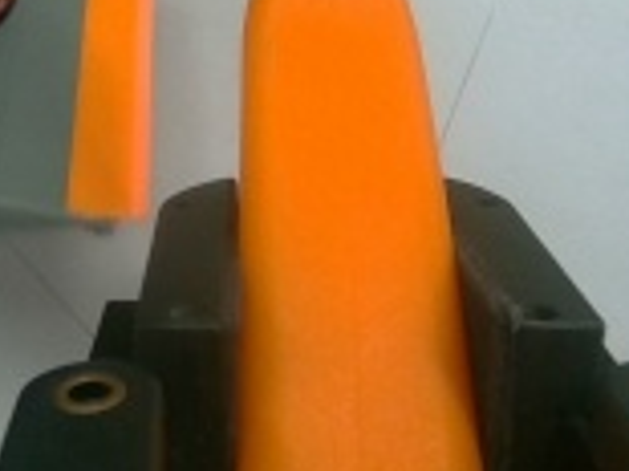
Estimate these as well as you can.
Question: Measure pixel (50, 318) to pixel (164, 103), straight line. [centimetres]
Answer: about 9 centimetres

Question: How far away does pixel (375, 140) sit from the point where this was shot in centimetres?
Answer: about 10 centimetres

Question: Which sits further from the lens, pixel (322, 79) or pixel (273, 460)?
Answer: pixel (322, 79)

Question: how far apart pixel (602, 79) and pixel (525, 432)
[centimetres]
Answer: about 24 centimetres

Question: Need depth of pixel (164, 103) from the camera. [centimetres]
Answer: about 29 centimetres

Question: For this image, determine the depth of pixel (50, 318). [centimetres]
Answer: about 24 centimetres

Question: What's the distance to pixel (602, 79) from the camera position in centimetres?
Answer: about 29 centimetres

